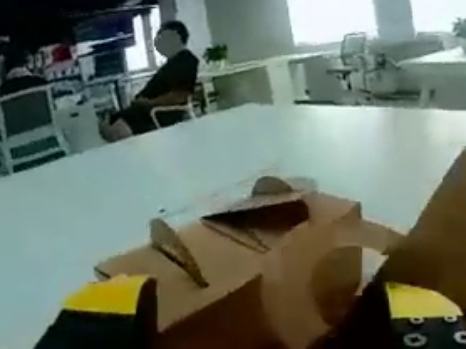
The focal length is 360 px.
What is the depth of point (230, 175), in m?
0.616
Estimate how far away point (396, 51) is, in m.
4.171
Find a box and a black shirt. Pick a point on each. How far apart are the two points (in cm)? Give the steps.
Box: pixel (240, 302), depth ≈ 19.2 cm
Black shirt: pixel (178, 76), depth ≈ 250.6 cm
Gap across the image ≈ 68.8 cm
Depth gap = 250.6 - 19.2 = 231.4 cm
Distance = √(gap across the image² + depth gap²) = √(68.8² + 231.4²) = 241.4 cm
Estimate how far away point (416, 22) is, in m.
4.004
